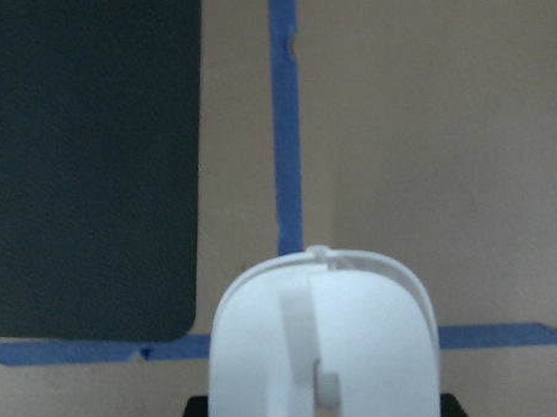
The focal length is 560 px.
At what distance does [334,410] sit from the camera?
0.484 ft

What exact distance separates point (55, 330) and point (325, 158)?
12.5cm

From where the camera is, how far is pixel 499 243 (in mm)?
225

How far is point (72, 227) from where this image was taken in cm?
21.4

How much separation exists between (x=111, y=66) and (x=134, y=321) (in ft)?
0.32

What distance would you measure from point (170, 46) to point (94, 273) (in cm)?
9.0

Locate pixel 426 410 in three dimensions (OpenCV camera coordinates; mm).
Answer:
(38, 52, 143)

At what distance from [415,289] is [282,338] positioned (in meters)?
0.09

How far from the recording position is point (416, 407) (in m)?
0.14

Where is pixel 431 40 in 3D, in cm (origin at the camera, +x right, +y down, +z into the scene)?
(5.7, -6.3, 21.3)

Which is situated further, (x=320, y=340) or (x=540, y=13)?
(x=540, y=13)

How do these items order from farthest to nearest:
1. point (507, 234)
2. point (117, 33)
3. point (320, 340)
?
point (507, 234) > point (117, 33) > point (320, 340)

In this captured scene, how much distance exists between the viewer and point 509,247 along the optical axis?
8.89 inches

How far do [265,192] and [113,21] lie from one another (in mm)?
82

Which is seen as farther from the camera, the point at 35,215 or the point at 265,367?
the point at 35,215

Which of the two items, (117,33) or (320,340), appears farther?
(117,33)

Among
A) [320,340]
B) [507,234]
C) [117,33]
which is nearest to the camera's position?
[320,340]

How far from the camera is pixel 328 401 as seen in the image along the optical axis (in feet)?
0.48

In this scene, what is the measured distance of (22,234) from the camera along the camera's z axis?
0.21m

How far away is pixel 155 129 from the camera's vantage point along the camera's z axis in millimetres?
210

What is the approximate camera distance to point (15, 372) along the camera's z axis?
22.1 cm

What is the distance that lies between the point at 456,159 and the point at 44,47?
0.521 feet

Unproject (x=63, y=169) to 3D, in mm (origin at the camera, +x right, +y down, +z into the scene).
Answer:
(-80, -15, 210)
